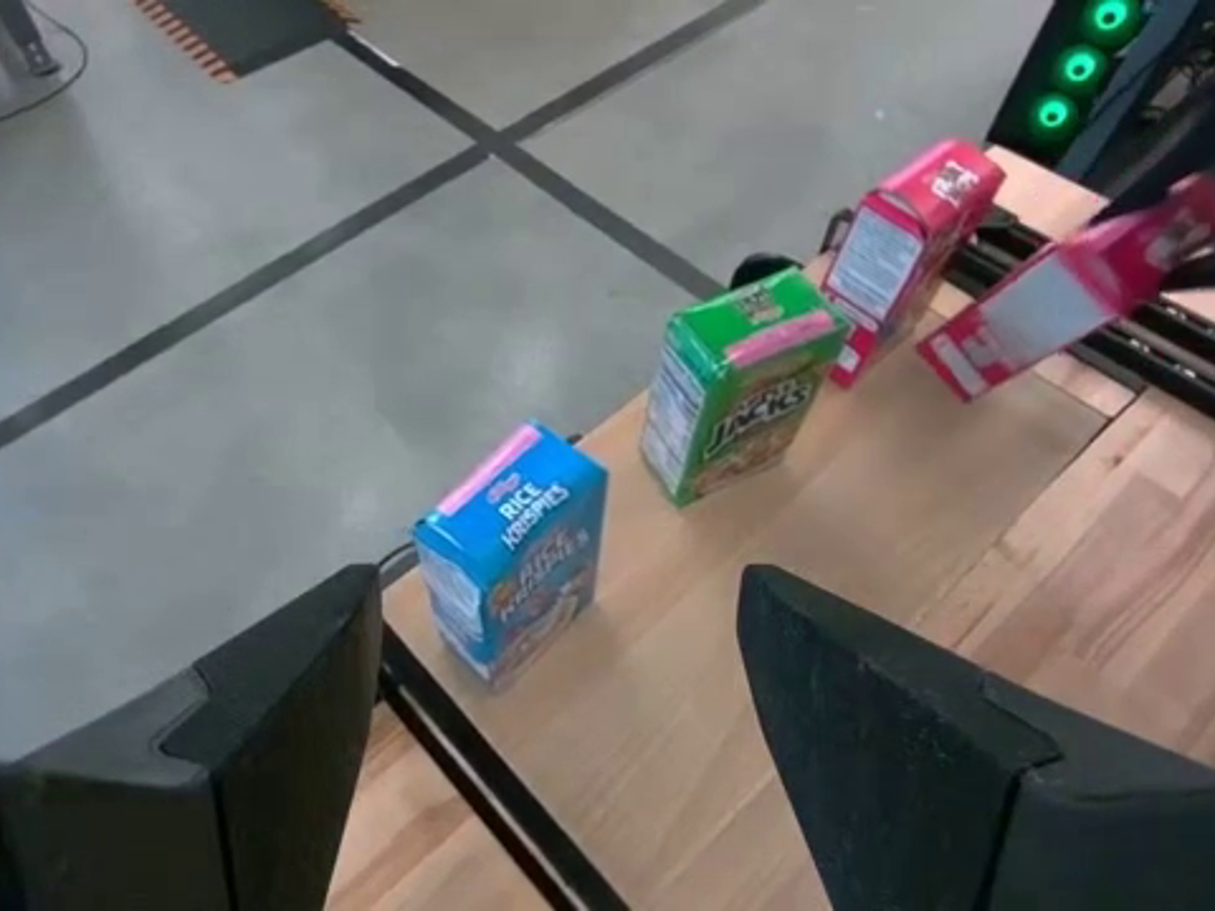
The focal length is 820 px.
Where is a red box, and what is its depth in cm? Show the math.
Location: (1094, 274)
Endpoints: (1055, 244), (1099, 324)
Apparent span = √((1099 − 1055)² + (324 − 244)²) = 91 px
Real span ≈ 4.2 cm
Distance = focal length × real span ÷ apparent span = 820 × 4.2 ÷ 91 = 37.8 cm
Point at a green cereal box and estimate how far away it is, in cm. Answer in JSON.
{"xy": [753, 342], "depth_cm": 36.4}
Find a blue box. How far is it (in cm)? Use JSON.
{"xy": [510, 532], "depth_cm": 31.3}
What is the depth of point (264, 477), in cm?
171.3
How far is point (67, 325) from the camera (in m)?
1.980
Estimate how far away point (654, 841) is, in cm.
36.5
